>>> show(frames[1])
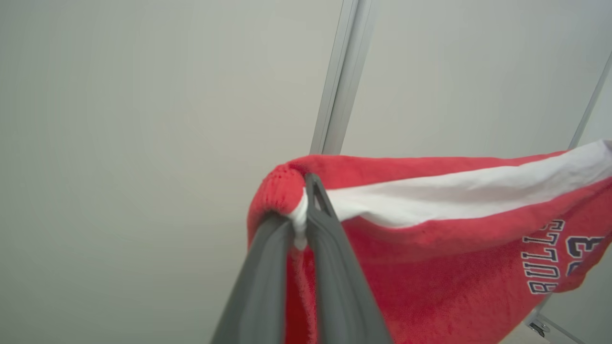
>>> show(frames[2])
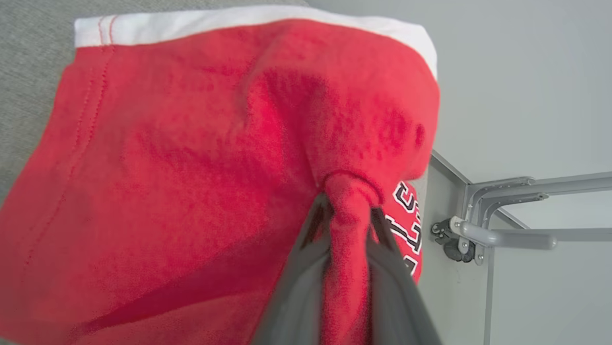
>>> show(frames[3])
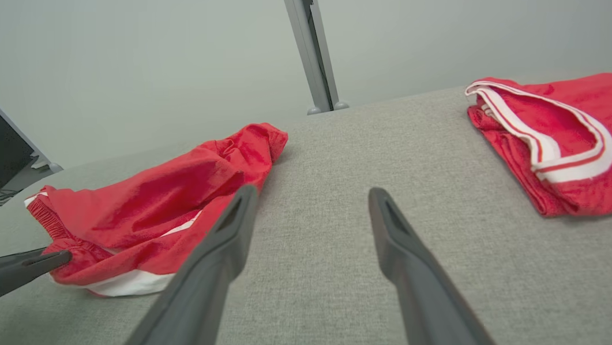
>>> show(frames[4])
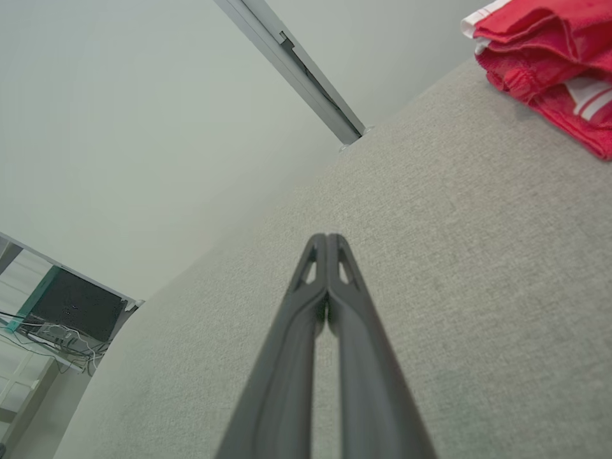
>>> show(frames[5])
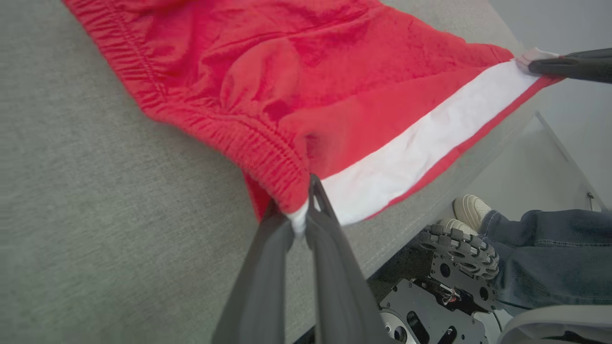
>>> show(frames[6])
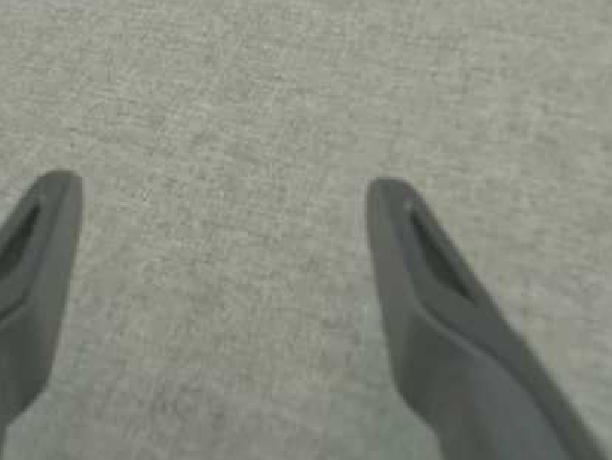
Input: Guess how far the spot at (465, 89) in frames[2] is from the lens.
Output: 24.1 inches.
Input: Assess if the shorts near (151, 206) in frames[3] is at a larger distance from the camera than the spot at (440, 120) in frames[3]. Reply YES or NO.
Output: NO.
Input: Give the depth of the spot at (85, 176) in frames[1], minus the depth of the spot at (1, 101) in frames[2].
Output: 6.7 inches.
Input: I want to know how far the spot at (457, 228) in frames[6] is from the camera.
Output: 5.1 inches.
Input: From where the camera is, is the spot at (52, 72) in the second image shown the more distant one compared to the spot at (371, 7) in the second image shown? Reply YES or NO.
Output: NO.
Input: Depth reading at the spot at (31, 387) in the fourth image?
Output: 85.6 inches.
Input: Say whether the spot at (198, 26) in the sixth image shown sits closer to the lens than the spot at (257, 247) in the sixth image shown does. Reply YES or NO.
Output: NO.
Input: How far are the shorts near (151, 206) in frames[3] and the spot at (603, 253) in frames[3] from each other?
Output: 13.1 inches.
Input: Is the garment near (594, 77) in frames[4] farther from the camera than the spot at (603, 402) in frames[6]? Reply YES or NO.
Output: YES.
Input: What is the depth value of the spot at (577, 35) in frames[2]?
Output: 17.4 inches.
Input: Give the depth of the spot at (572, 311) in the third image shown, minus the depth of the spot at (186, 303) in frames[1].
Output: -11.9 inches.
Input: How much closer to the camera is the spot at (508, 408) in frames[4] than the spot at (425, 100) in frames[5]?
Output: 3.2 inches.
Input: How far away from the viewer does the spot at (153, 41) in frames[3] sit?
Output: 26.6 inches.
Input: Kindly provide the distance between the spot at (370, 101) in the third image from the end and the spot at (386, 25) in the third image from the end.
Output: 5.5 inches.
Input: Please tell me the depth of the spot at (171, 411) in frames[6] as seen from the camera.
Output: 4.4 inches.
